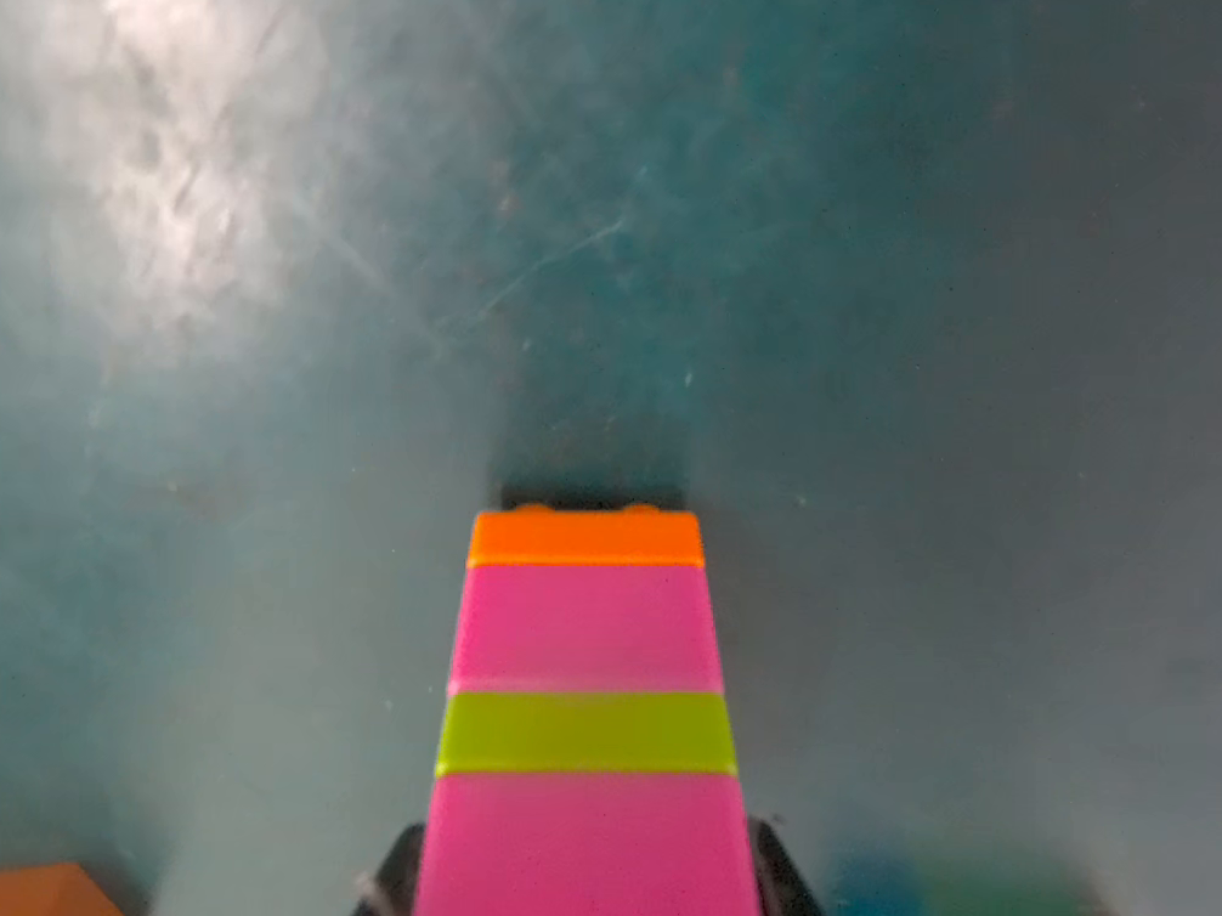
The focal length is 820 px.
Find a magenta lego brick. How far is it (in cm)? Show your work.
Pixel: (558, 627)
Opposite edges: (458, 629), (713, 628)
Size in pixels = √((713 − 458)² + (629 − 628)²) = 255 px
Physical size ≈ 3.1 cm
Depth = focal length × physical size ÷ size in pixels = 820 × 3.1 ÷ 255 = 10.0 cm
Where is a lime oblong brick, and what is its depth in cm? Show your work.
Pixel: (509, 729)
Opposite edges: (442, 733), (730, 733)
Size in pixels = 730 − 442 = 288 px
Physical size ≈ 3.1 cm
Depth = focal length × physical size ÷ size in pixels = 820 × 3.1 ÷ 288 = 8.8 cm
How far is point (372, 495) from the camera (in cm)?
12.3
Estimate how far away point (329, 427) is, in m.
0.12
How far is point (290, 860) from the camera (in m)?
0.18
